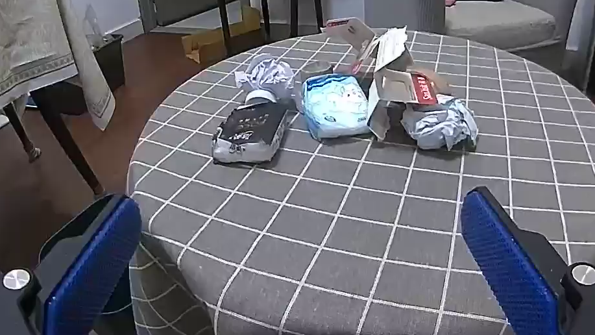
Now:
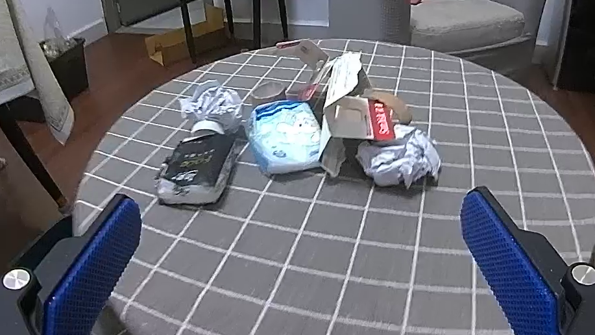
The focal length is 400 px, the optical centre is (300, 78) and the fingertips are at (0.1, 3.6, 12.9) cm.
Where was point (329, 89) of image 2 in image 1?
[376, 59]
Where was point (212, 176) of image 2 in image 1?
[267, 137]
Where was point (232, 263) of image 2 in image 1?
[286, 213]
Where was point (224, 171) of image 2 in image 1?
[278, 133]
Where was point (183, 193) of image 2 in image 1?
[239, 151]
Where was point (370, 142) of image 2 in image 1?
[414, 107]
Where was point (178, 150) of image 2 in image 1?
[233, 116]
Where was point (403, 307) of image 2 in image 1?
[447, 251]
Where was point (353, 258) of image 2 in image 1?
[400, 209]
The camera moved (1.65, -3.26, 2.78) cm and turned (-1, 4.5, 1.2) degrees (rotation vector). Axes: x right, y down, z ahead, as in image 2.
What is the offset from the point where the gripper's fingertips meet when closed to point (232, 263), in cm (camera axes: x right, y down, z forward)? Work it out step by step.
Same point in image 1: (286, 213)
Lens distortion: too large to triangulate
Estimated depth: about 24.2 cm
Right of the camera: about -4.5 cm
Down from the camera: about 12.3 cm
From the fingertips = (right, down, depth) - fingertips = (-4.5, 12.3, 24.2) - (0.1, 3.6, 12.9) = (-4.6, 8.7, 11.3) cm
Between the fingers? no
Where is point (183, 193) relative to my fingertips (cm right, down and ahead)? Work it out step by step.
Same point in image 1: (239, 151)
Lens distortion: too large to triangulate
Estimated depth: about 28.5 cm
Right of the camera: about -8.8 cm
Down from the camera: about 8.8 cm
From the fingertips = (right, down, depth) - fingertips = (-8.8, 8.8, 28.5) - (0.1, 3.6, 12.9) = (-8.9, 5.2, 15.6) cm
Between the fingers? no
